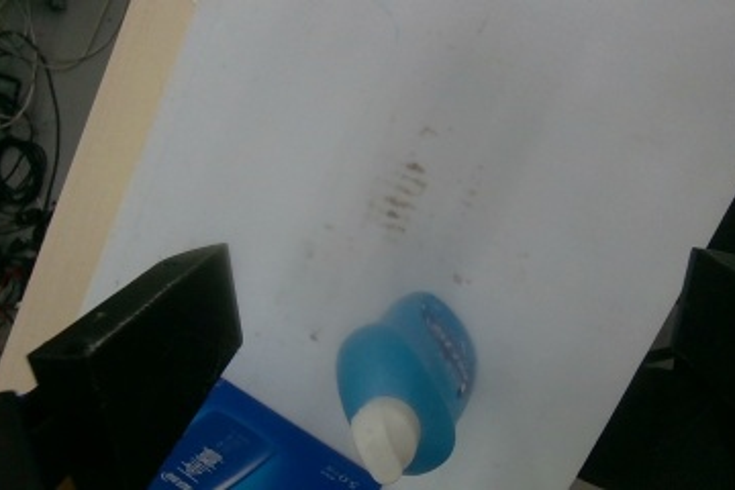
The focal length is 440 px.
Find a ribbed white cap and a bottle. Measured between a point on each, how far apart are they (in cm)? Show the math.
Ribbed white cap: at (384, 423), depth ~ 20.1 cm
Bottle: at (405, 358), depth ~ 23.6 cm
Difference in the image plane ~ 2.3 cm
Depth difference = 23.6 - 20.1 = 3.5 cm
Distance = sqrt(difference in the image plane**2 + depth difference**2) = sqrt(2.3**2 + 3.5**2) = 4.2 cm
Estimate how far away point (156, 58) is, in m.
0.44
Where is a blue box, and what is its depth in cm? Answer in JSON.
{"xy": [243, 450], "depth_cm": 35.3}
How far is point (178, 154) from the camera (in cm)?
43.5
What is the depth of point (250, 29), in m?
0.42
